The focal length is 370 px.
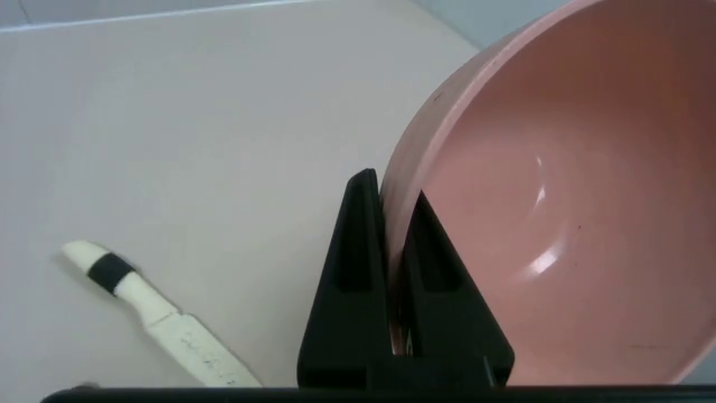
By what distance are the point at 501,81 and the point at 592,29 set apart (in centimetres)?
2.9

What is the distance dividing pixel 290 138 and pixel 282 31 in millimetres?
233

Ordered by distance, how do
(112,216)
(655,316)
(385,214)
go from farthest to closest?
(112,216) → (655,316) → (385,214)

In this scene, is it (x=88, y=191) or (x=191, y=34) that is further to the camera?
(x=191, y=34)

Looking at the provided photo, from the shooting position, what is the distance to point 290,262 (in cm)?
31.6

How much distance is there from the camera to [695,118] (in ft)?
0.430

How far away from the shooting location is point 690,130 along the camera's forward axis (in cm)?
13.3

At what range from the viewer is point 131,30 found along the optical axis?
454 millimetres

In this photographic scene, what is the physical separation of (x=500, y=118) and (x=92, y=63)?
0.452 m

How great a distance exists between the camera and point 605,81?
12.9 cm

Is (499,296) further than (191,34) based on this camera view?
No

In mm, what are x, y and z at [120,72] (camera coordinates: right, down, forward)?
(-262, -148, 403)

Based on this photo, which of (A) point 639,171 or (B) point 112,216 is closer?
(A) point 639,171

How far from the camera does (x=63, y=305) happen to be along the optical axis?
0.251 metres

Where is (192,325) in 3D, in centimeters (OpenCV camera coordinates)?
(-11.6, 8.3, 25.7)

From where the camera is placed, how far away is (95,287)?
26.3cm

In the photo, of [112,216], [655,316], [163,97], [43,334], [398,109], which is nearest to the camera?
[655,316]

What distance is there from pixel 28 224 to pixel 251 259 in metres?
0.167

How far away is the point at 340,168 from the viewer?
40.1 cm

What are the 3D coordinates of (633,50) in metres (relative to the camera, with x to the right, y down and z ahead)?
(0.089, -0.051, 0.119)

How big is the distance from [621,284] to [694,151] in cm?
5.7

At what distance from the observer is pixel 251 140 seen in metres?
0.391

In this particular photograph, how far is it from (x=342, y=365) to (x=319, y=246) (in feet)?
0.892
